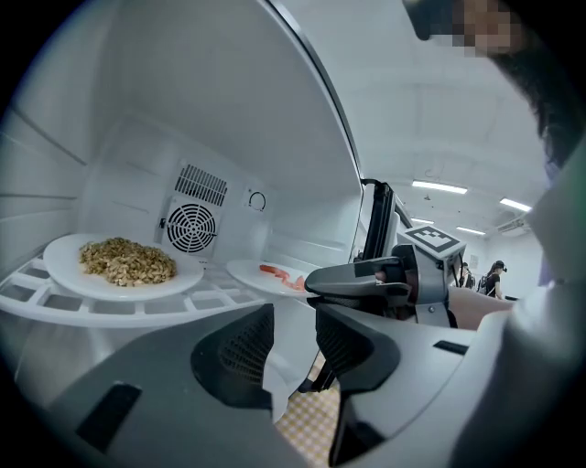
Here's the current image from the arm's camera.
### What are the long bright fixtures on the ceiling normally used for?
Lighting the room.

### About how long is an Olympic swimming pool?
An Olympic swimming pool is 50 metres long.

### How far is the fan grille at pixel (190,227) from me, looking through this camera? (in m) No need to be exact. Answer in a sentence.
The distance from the camera to the fan grille at pixel (190,227) is 0.19 m.

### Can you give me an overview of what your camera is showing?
I'm looking into a white, fridge-like compartment with two white plates of food on a rack, one holding a greenish-brown heap and the other some reddish pieces. Dark gripper jaws are in the foreground, with another gripper-like device to the right. Beyond it is a bright white room with ceiling lights and people in the distance.

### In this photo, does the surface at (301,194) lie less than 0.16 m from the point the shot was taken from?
Nope

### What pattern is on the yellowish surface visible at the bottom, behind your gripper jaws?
It has a checked pattern in yellowish and white.

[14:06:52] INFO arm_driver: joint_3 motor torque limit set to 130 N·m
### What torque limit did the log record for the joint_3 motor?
The log recorded a torque limit of 130 N·m.

